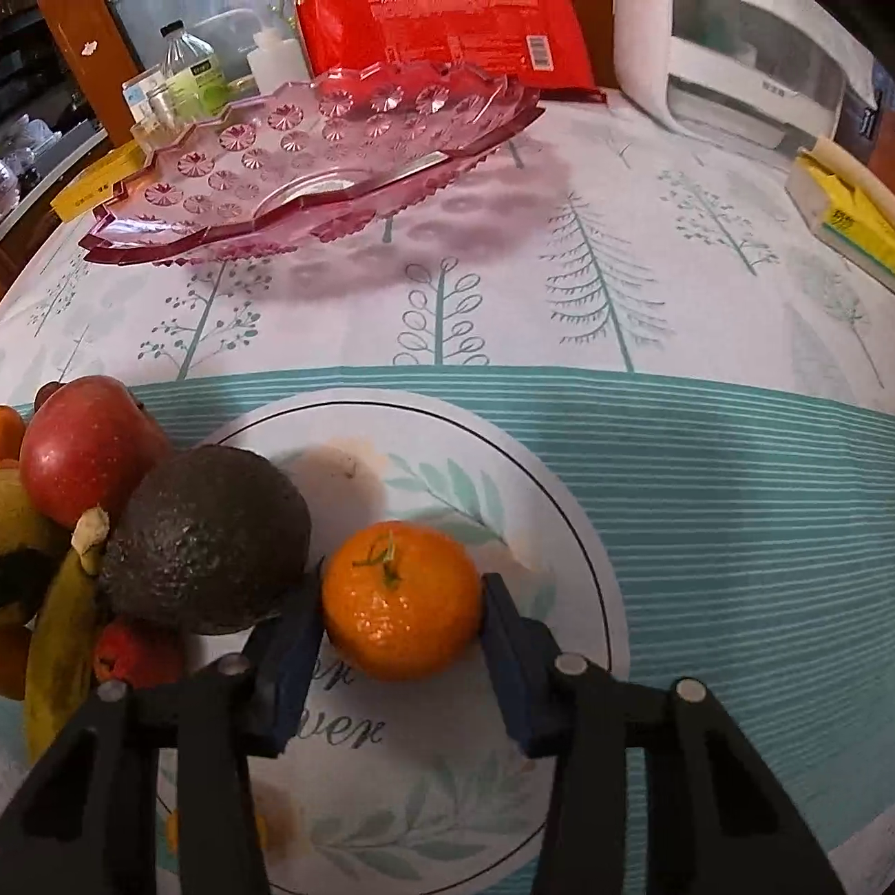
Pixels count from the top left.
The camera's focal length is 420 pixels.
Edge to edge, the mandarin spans 4.1 cm.
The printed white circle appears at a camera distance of 14.0 cm.
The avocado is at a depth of 9.4 cm.
